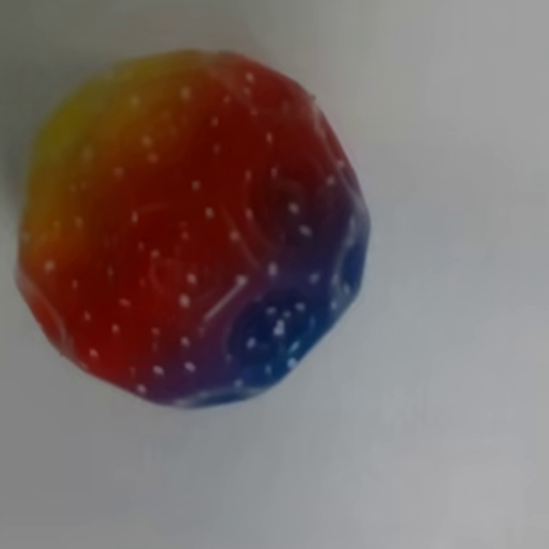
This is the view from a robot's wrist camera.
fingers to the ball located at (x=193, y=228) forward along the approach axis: 2.0 in
